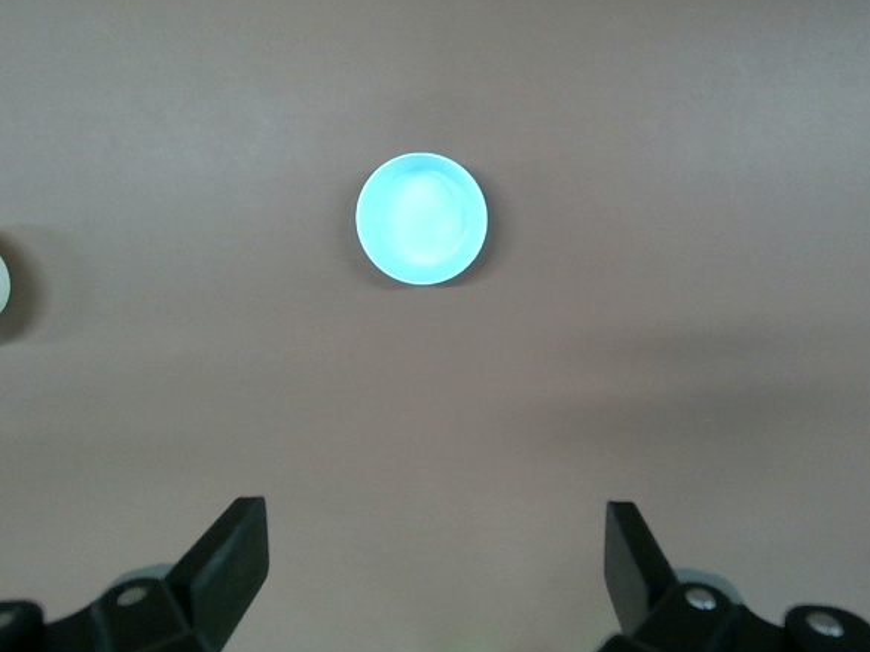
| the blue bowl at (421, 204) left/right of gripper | left |
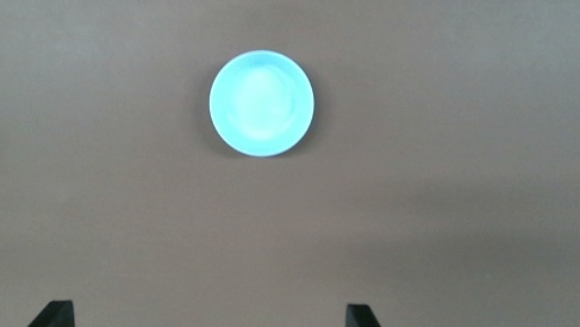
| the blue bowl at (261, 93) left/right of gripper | right |
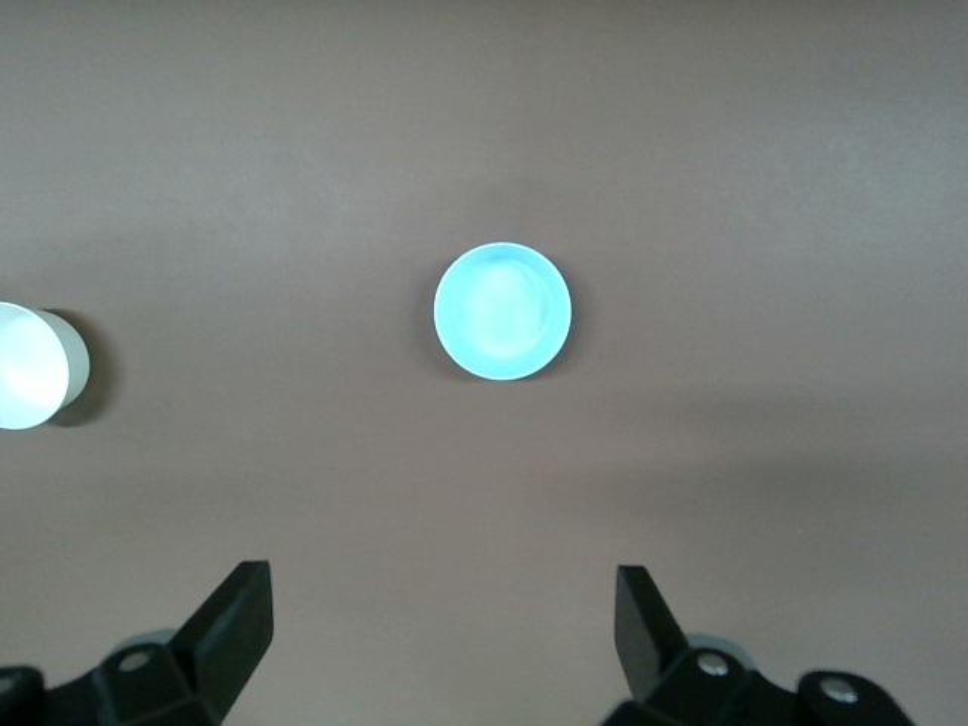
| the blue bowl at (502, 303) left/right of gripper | right |
